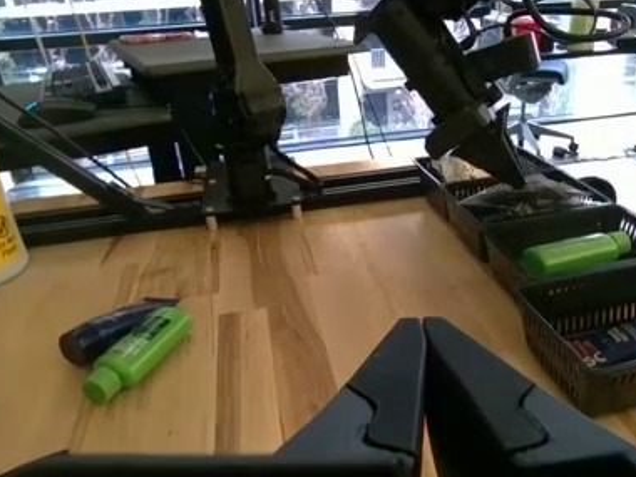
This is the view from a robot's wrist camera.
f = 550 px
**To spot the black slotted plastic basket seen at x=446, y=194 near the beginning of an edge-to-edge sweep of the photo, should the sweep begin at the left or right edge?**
right

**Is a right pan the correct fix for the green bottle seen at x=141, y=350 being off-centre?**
no

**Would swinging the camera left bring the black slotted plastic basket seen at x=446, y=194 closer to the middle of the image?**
no

